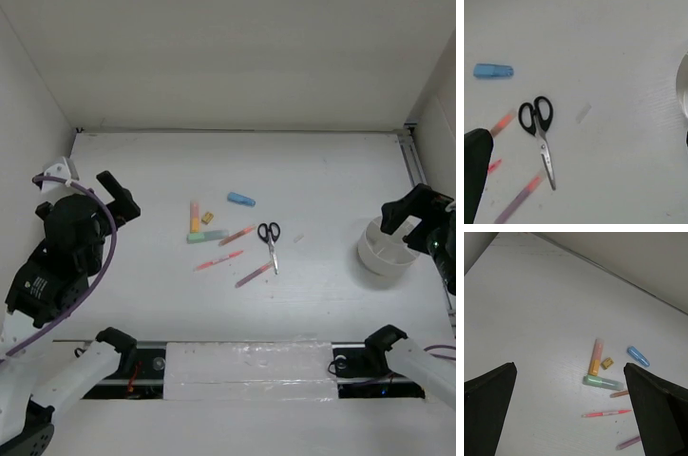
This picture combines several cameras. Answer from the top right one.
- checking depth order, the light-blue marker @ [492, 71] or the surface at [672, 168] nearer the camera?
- The surface at [672, 168].
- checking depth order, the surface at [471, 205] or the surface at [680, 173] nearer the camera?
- The surface at [471, 205].
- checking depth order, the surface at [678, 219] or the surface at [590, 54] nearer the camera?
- The surface at [678, 219].
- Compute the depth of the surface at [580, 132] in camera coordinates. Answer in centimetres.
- 55.7 centimetres.
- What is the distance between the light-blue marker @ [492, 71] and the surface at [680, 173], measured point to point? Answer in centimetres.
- 37.8 centimetres.
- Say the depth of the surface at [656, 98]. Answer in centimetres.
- 52.1 centimetres.
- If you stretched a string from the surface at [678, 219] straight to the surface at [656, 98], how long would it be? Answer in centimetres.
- 17.6 centimetres.
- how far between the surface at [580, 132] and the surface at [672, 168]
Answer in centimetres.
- 15.6 centimetres.
